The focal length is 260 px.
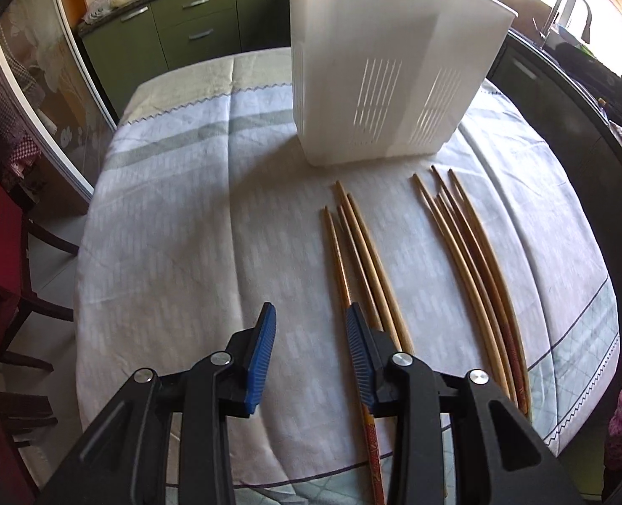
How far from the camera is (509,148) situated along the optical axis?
235mm

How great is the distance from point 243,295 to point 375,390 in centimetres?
10.9

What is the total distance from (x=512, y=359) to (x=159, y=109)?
425 mm

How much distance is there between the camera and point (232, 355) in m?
0.08

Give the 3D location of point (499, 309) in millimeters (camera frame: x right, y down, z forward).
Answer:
(142, 43, 154)

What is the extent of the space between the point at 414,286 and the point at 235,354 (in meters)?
0.13

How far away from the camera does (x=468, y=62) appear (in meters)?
0.11

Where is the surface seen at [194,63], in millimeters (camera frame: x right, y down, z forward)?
(-709, -1151, 1146)

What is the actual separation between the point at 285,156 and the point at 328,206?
0.06 meters

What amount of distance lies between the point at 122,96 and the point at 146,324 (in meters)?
1.66

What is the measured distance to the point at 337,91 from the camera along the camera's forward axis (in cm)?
13.1

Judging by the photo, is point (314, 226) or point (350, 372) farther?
point (314, 226)

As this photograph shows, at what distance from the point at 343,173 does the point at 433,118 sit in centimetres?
8.7

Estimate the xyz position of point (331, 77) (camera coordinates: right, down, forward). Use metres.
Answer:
(0.012, -0.098, 0.121)

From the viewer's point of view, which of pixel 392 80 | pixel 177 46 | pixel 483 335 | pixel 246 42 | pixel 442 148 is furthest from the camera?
pixel 246 42

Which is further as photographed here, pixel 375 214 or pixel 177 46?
pixel 177 46

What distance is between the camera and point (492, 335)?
14.7 centimetres

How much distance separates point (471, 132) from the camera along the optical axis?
235mm

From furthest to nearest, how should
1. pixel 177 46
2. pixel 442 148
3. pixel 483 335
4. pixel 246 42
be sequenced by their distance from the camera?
pixel 246 42, pixel 177 46, pixel 442 148, pixel 483 335

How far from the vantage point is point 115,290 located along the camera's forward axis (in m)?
0.15

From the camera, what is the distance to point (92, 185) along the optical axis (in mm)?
641

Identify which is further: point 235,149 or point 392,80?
point 235,149

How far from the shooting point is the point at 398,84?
13.1 cm
